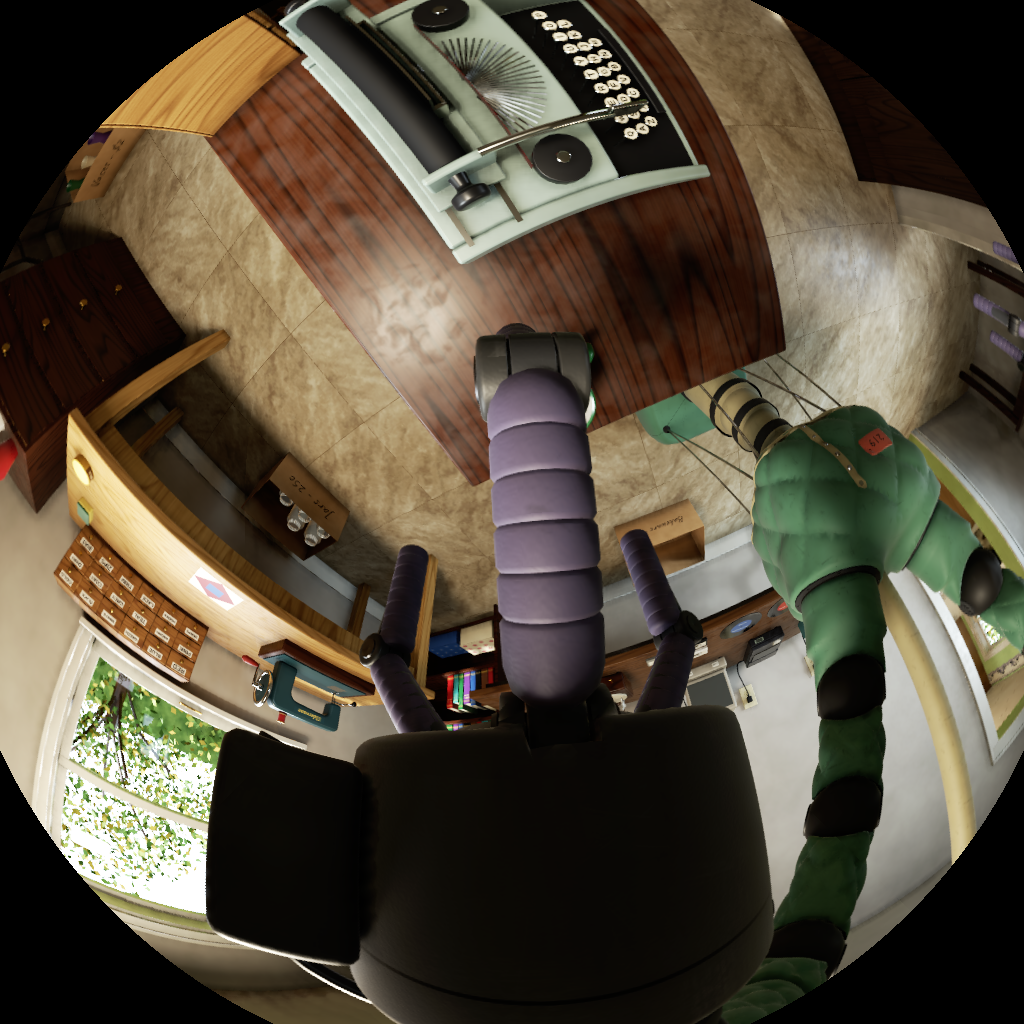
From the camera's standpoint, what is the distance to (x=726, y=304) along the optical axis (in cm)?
32.5

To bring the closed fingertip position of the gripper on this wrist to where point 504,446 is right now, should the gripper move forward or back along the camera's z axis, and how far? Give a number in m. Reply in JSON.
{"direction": "back", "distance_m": 0.089}

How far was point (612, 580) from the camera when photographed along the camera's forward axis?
200.4cm

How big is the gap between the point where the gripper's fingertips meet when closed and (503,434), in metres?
0.089

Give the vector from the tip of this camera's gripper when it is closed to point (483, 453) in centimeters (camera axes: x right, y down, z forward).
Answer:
(-4.5, -7.6, 34.6)

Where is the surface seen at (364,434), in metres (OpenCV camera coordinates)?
(-0.594, -0.312, 1.261)

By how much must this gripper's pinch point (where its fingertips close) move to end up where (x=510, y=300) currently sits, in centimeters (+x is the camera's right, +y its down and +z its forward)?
(-0.6, -23.4, 20.5)

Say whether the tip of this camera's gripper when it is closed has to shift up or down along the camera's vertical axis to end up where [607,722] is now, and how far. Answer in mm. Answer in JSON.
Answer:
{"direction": "down", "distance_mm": 32}

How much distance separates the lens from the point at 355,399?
1155 mm

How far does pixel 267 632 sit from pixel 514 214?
121.2 centimetres

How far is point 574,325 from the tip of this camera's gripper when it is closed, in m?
0.320

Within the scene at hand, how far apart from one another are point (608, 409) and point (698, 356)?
15.1 cm

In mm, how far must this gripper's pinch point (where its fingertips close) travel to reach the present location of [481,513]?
1456

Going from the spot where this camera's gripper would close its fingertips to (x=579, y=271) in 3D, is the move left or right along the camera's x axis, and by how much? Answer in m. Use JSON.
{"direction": "right", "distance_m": 0.072}

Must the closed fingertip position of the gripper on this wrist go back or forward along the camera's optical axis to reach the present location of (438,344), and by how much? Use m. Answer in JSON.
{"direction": "forward", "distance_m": 0.236}

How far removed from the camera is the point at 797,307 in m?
0.880

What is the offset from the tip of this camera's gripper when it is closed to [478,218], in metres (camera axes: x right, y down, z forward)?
(-0.031, -0.232, 0.073)

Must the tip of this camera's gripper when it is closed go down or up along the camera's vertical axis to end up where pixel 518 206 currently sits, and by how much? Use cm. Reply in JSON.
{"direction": "up", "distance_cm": 24.1}

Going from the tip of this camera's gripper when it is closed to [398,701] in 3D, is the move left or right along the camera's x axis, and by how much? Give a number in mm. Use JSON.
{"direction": "left", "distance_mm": 39}

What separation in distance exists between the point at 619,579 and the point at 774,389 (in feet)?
4.575
